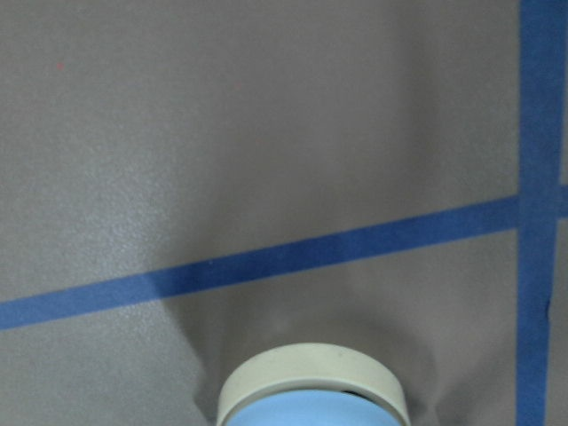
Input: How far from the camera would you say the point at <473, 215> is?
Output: 112 mm.
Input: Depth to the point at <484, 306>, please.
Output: 127 mm.
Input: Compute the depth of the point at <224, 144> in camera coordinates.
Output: 103 mm.
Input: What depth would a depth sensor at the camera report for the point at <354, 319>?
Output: 130 mm.
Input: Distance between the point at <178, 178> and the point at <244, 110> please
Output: 25 mm.
